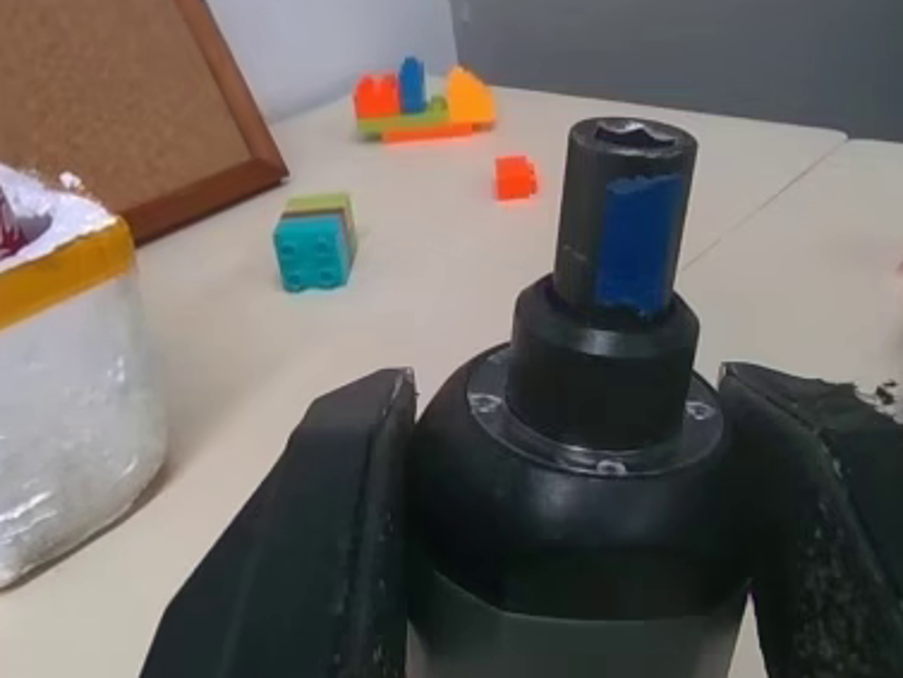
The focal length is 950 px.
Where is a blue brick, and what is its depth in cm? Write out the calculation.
Position in the image: (312, 250)
Endpoints: (308, 214), (317, 288)
Size in the image = √((317 − 308)² + (288 − 214)²) = 75 px
Physical size ≈ 3.6 cm
Depth = focal length × physical size / size in the image = 950 × 3.6 / 75 = 45.6 cm
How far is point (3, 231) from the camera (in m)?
0.279
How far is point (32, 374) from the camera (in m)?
0.274
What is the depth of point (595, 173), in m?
0.075
